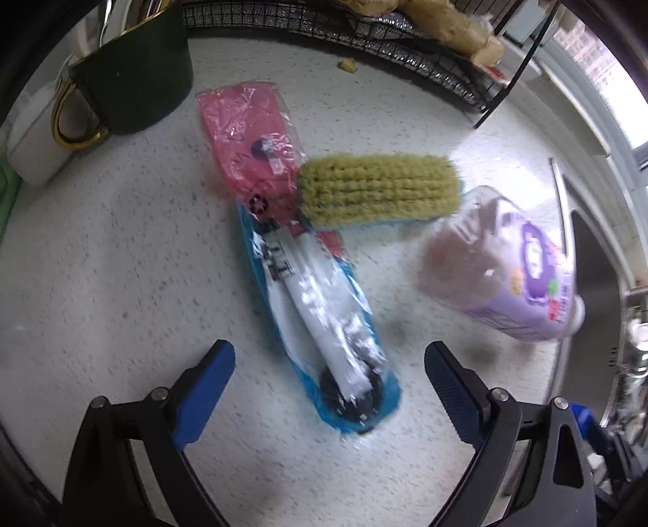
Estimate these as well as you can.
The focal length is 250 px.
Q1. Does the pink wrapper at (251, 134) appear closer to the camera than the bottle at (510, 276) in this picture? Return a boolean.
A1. False

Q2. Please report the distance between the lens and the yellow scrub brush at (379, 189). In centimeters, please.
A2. 10.2 centimeters.

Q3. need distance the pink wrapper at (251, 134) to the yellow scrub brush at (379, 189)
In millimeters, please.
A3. 73 millimeters.

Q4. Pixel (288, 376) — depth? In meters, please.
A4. 0.111 meters.

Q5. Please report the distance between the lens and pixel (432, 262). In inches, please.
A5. 5.0 inches.

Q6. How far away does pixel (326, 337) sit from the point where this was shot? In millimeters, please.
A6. 101 millimeters.

